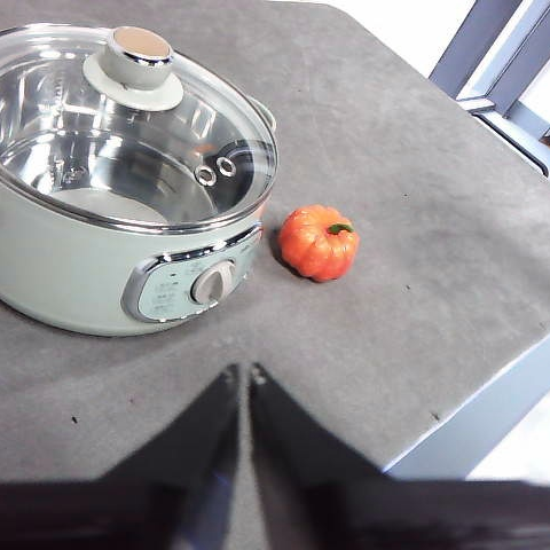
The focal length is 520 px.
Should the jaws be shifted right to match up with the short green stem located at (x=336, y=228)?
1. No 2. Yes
2. Yes
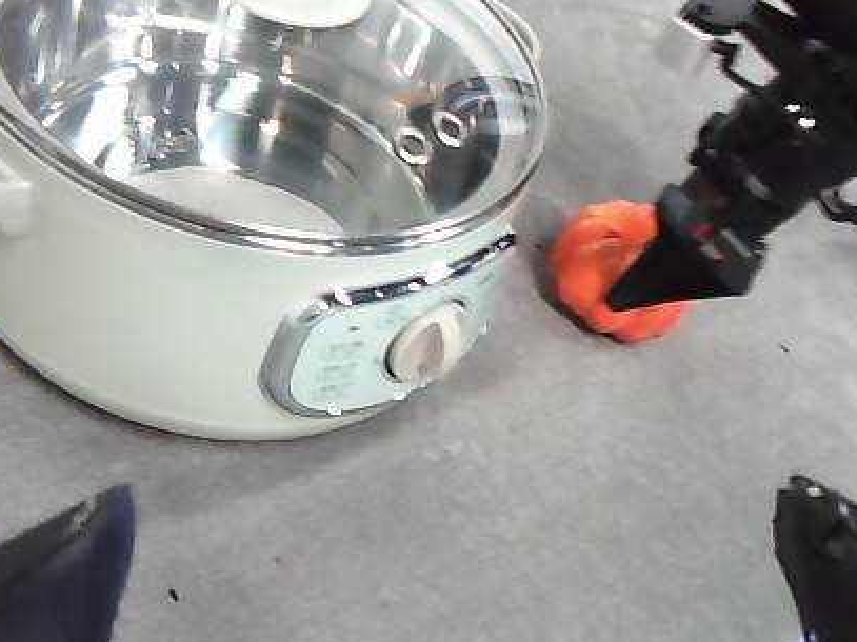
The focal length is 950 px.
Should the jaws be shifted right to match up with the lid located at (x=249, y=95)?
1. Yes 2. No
2. No
